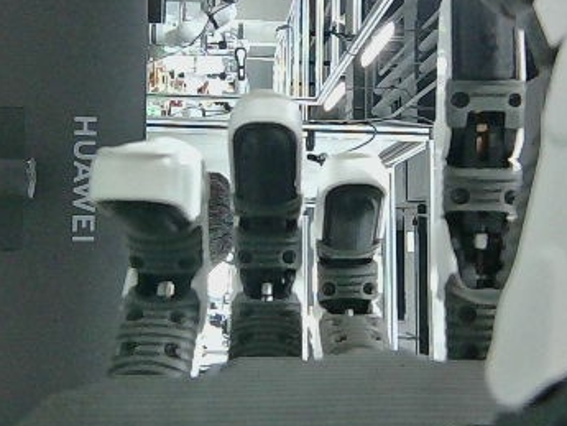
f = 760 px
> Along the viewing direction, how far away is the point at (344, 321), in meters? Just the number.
0.236
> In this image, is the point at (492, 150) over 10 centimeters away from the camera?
Yes
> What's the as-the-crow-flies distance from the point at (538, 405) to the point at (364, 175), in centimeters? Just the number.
11.0
